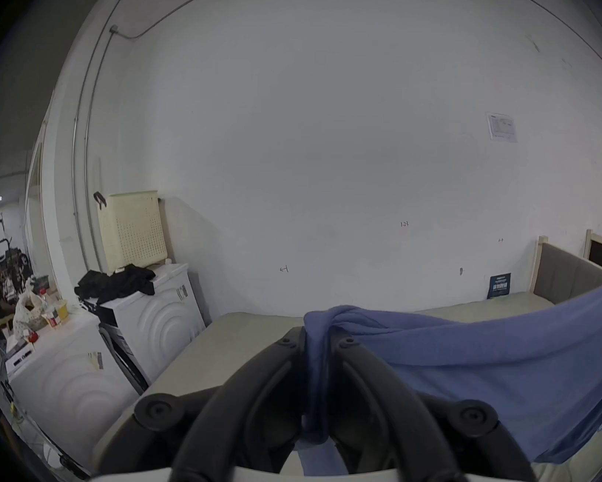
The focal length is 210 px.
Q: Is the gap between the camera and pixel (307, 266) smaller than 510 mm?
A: No.
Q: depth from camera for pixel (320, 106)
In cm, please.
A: 88.8 cm.
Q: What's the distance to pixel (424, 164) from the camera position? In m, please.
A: 0.839 m.
